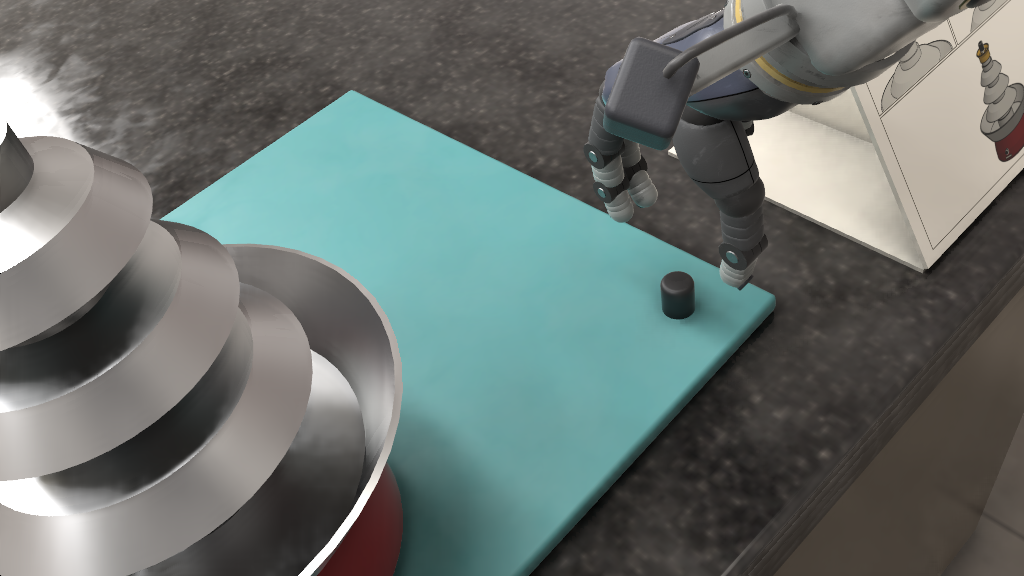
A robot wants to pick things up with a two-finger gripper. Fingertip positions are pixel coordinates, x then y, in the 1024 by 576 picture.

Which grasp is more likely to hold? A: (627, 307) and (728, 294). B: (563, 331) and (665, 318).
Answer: A

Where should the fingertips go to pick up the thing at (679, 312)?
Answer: [[643, 304], [713, 301]]

